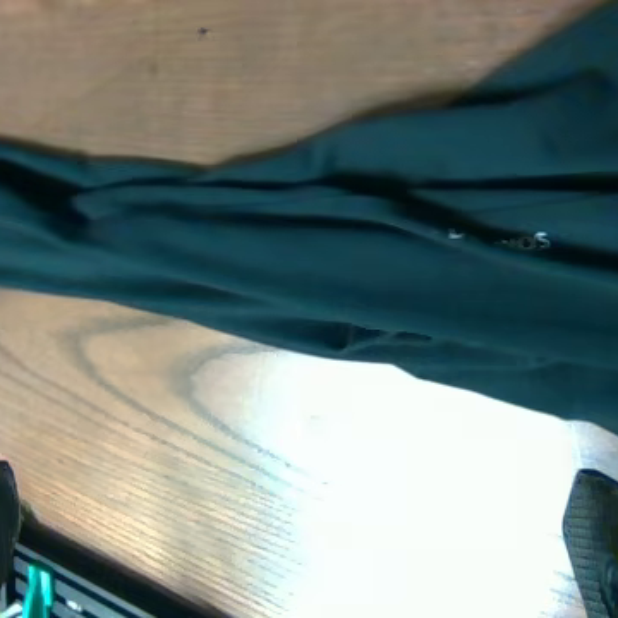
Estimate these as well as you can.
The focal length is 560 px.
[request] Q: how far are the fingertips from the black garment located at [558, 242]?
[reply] It measures 17.9 cm.
